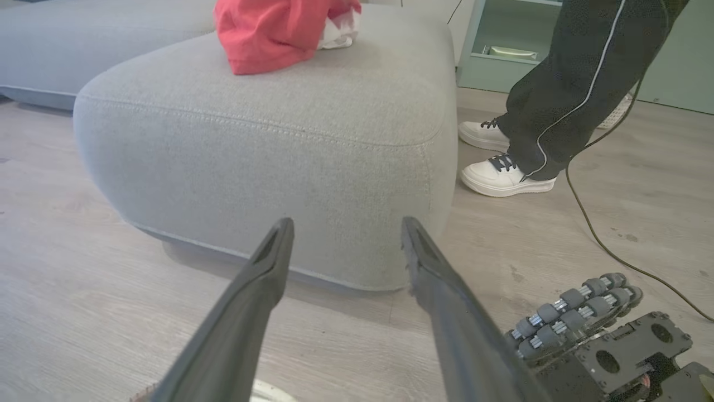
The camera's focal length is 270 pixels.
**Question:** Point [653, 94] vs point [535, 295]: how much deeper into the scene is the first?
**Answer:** 96.9 centimetres.

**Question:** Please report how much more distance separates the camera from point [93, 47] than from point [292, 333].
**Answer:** 33.0 centimetres.

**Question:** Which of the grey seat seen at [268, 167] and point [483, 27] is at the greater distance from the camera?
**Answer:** Point [483, 27].

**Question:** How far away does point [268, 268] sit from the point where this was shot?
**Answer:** 8.4 centimetres.

